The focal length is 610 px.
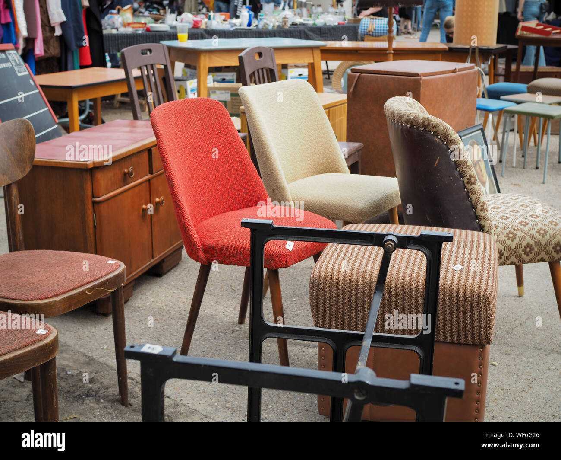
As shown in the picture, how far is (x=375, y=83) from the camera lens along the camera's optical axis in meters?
3.33

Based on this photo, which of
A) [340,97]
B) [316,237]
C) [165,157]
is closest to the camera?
[316,237]

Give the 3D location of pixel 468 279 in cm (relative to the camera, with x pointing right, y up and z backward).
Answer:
(49, -13, -159)

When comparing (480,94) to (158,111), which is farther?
(480,94)

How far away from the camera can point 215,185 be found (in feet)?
7.45

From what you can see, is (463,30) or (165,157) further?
(463,30)

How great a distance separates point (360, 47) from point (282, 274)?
3579 mm

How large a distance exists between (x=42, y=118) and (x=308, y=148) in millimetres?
1545

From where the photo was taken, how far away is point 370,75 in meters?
3.35

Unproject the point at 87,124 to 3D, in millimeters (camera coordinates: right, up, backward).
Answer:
(-1905, 1039, -6074)

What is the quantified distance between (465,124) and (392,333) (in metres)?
2.18

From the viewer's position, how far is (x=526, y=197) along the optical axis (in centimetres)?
253

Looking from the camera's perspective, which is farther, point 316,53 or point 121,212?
point 316,53

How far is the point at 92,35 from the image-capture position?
6254mm

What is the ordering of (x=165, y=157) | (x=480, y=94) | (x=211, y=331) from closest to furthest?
(x=165, y=157), (x=211, y=331), (x=480, y=94)

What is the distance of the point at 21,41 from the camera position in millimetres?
5297

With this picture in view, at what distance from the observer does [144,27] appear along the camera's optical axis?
6973 mm

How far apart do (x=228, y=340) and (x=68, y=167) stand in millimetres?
887

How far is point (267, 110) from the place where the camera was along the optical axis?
2615 mm

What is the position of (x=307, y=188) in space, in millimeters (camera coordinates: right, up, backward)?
(117, 175, -2613)

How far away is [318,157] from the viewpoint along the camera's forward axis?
2.88 meters

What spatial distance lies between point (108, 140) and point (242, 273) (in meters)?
0.93

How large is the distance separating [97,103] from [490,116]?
3.25 metres
